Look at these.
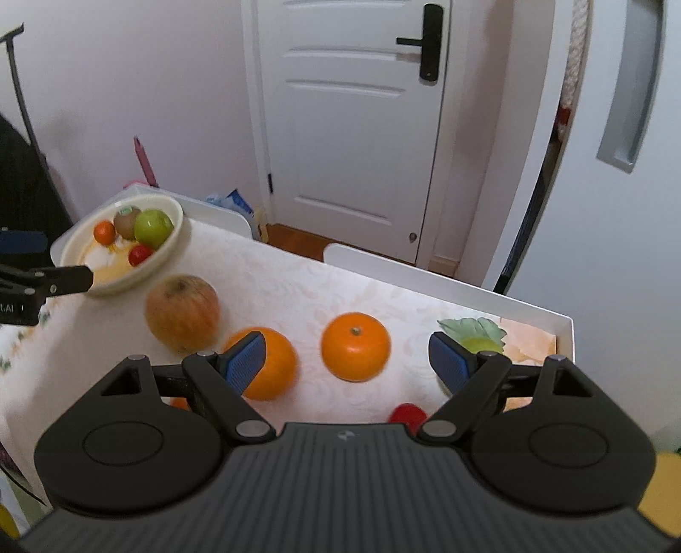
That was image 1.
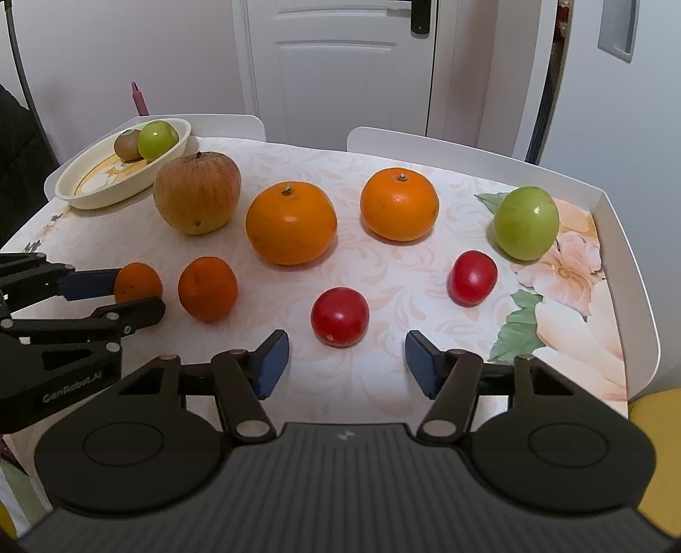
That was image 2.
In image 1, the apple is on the left.
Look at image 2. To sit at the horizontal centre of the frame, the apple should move right.
